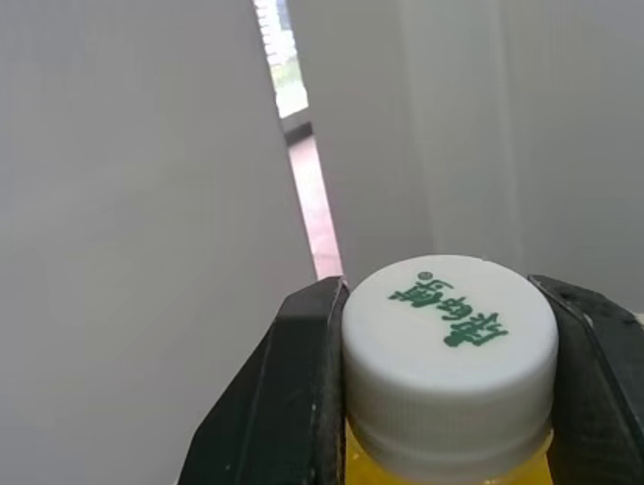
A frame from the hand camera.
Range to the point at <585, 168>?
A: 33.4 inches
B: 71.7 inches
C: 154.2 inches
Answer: A
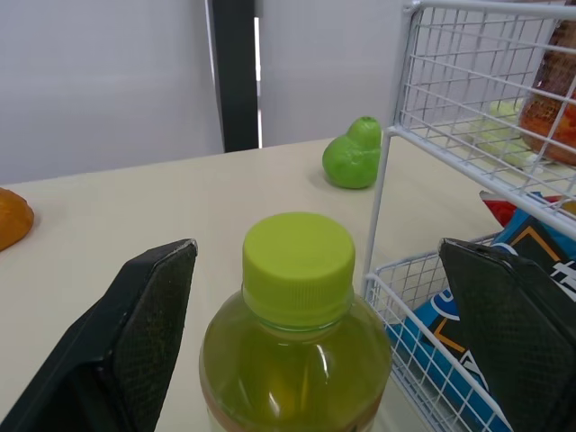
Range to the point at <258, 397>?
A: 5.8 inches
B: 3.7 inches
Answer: B
